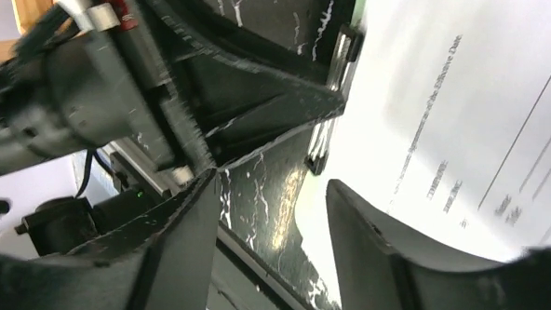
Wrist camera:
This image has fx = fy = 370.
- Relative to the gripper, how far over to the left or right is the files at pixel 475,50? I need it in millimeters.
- 94 mm to the right
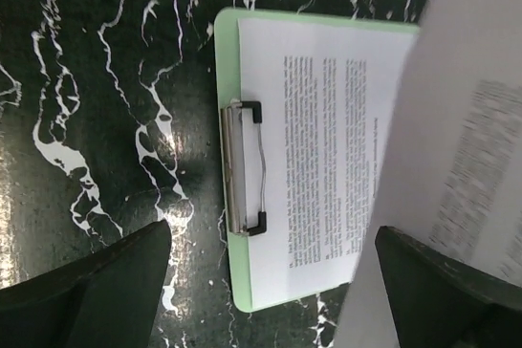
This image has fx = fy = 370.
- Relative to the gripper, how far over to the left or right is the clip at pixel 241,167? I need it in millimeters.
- 26 mm to the left
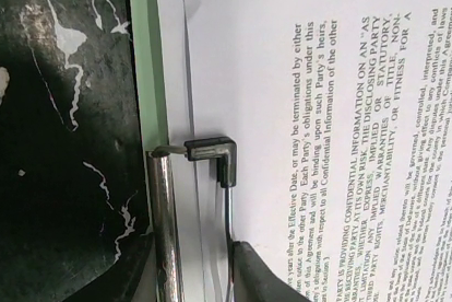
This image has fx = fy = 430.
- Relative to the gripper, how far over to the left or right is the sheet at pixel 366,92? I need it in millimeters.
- 61 mm to the right
